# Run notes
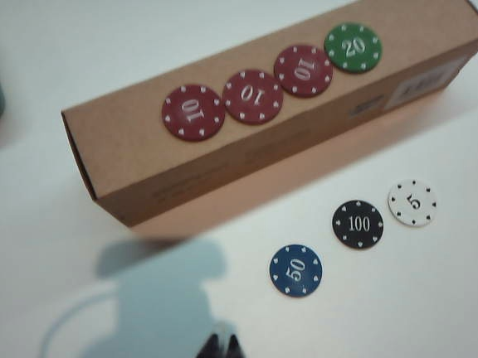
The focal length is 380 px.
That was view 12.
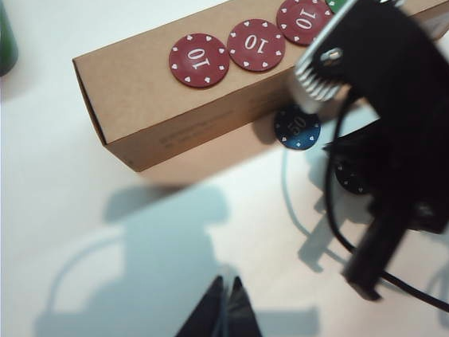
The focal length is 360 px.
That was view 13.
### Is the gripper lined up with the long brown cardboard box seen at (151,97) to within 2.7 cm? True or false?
False

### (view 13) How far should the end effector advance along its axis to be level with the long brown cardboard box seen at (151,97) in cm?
Around 14.8 cm forward.

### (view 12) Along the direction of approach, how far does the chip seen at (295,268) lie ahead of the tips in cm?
15.3 cm forward.

